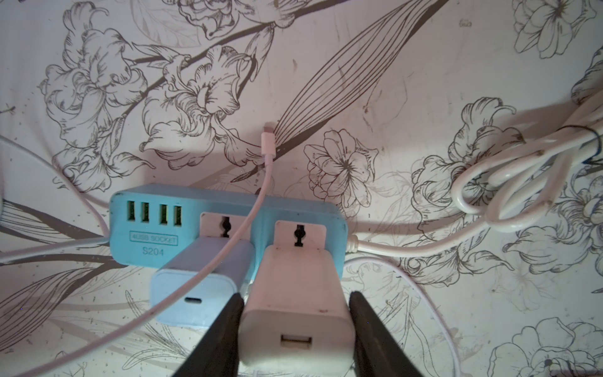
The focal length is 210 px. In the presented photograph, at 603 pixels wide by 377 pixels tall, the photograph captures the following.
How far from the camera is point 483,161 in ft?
0.505

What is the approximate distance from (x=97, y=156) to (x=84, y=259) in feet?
0.274

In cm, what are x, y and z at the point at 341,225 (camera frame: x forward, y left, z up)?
(13.8, -3.0, -2.5)

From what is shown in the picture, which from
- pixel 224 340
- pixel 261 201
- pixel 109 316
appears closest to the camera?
pixel 224 340

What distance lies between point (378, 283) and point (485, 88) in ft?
0.523

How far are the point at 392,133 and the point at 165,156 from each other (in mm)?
176

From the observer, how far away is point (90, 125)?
0.539 ft

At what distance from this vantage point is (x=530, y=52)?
0.495 feet

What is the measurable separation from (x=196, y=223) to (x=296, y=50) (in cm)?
13.3

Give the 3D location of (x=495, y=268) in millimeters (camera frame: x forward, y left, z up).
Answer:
(171, -161, -63)

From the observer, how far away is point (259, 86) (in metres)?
0.158

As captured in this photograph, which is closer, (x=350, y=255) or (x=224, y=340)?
(x=224, y=340)

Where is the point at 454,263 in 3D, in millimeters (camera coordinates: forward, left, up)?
(172, -128, -59)

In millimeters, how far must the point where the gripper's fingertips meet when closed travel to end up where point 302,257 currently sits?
32

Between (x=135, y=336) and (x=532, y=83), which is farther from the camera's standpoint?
(x=135, y=336)

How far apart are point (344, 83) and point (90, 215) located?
22.5 cm

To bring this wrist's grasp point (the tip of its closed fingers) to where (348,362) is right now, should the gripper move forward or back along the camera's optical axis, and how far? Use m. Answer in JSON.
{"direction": "back", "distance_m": 0.018}

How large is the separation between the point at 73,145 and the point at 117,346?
16.6 centimetres

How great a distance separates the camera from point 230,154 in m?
0.165

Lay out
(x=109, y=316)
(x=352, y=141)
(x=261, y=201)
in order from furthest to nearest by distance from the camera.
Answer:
(x=109, y=316) > (x=352, y=141) > (x=261, y=201)

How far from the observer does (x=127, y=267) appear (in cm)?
17.9

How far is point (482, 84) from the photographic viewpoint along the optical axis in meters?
0.154

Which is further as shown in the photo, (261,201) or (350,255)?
(350,255)

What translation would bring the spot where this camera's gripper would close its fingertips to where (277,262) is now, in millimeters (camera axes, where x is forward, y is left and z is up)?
(22, 11, 11)

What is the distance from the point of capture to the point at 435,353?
182 mm

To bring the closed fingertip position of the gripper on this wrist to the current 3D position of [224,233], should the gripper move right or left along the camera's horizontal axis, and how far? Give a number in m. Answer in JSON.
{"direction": "left", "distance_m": 0.048}

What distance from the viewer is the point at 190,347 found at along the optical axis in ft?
0.615
